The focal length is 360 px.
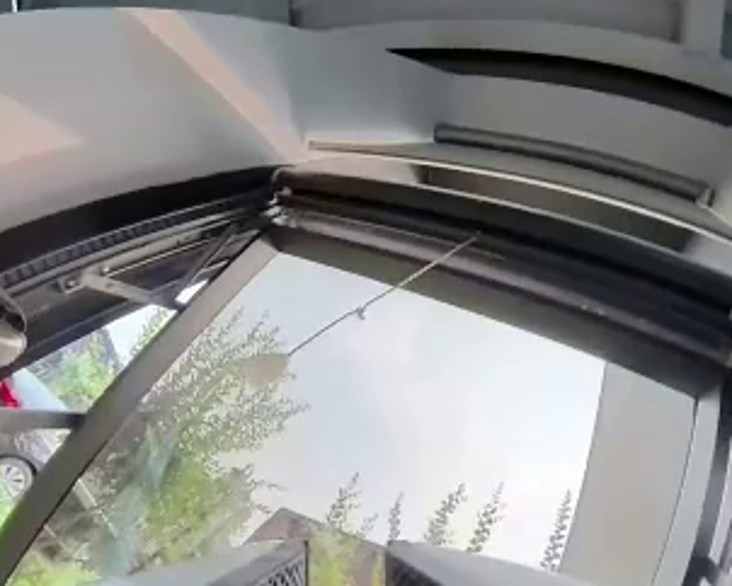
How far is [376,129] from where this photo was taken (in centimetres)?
83.5

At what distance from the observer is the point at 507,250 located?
16.52 inches

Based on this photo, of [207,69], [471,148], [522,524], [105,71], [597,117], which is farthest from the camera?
[471,148]

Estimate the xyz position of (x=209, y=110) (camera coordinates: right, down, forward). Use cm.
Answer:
(-21.7, -26.9, 49.0)

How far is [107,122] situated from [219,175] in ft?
0.599

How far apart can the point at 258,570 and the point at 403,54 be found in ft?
4.919

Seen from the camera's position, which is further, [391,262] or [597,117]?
[597,117]

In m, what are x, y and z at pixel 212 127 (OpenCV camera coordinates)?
(-0.218, -0.248, 0.504)

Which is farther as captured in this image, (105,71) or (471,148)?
(471,148)

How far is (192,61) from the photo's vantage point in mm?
443

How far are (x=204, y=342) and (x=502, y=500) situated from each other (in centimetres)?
43.8

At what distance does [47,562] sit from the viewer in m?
0.303

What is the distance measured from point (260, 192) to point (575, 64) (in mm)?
1043

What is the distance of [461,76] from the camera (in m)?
1.012

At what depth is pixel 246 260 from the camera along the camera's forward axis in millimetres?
571

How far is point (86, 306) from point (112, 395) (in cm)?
13.1

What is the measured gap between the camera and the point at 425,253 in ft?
1.550

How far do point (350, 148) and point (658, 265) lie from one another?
502 millimetres

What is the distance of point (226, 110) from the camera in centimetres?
51.2

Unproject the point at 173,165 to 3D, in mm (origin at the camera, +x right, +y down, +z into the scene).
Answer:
(-261, -184, 471)

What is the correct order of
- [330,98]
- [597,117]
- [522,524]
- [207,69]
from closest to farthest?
[522,524]
[207,69]
[330,98]
[597,117]

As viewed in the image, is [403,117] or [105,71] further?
[403,117]

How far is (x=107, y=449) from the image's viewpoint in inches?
15.85
